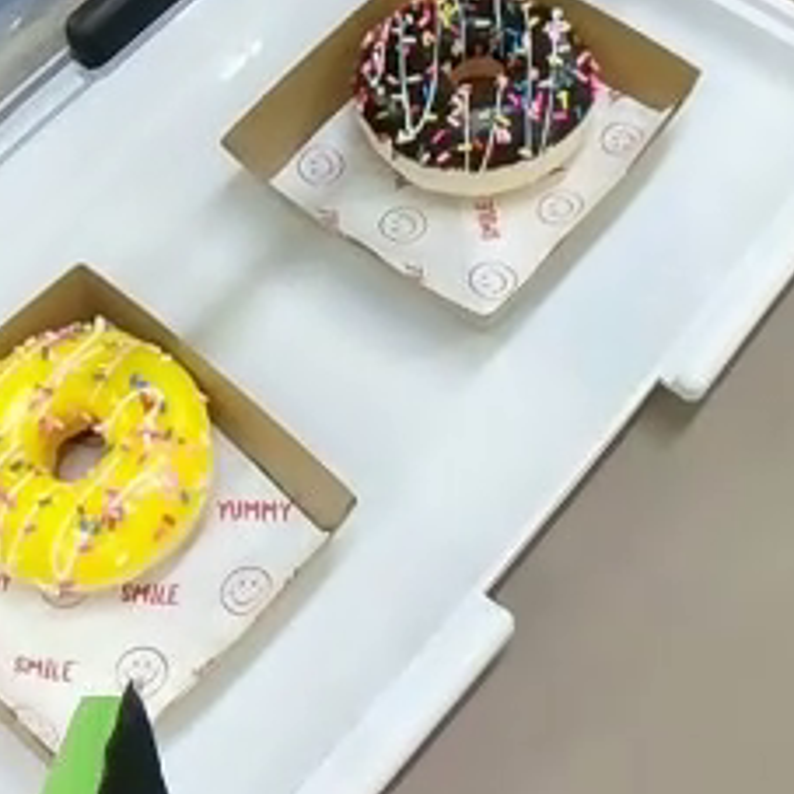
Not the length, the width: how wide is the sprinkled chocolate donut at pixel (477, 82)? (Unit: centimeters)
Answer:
Approx. 9.0 cm
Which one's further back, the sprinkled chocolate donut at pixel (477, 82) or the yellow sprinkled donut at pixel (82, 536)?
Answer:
The sprinkled chocolate donut
